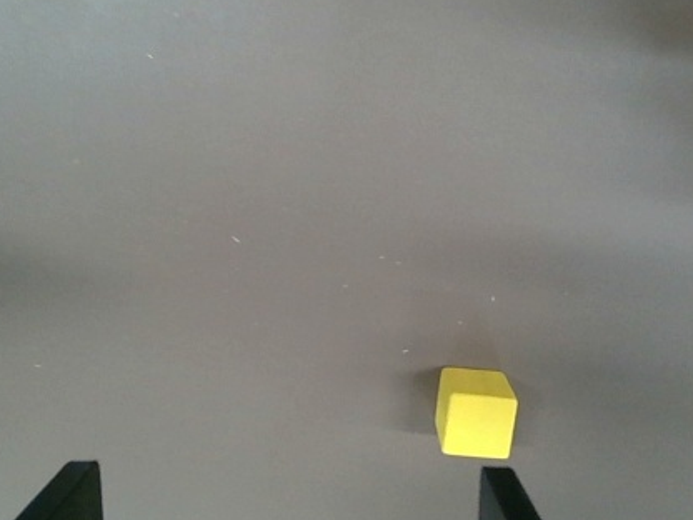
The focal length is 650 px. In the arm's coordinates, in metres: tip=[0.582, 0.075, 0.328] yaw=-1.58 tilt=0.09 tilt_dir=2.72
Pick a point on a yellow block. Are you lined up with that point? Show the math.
Yellow block: at (477, 399)
Spot straight below the gripper: (336, 239)
Error right in the image ~ 0.100 m
Error up in the image ~ -0.109 m
Image right, in the arm's axes = (cos(yaw), sin(yaw)) = (cos(-1.58), sin(-1.58)) = (-0.009, -1.000)
Image up, in the arm's axes = (-sin(yaw), cos(yaw)) = (1.000, -0.009)
Move = error right * image right + error up * image up = 0.100 * (-0.009, -1.000) + (-0.109) * (1.000, -0.009) = (-0.110, -0.099) m
Goal = tip + move = (0.582, 0.075) + (-0.110, -0.099) = (0.472, -0.024) m
Distance to move = sqrt((-0.110)**2 + (-0.099)**2) = 0.148 m
Lined up (within 0.02 m)? 0.148 >= 0.02, so no
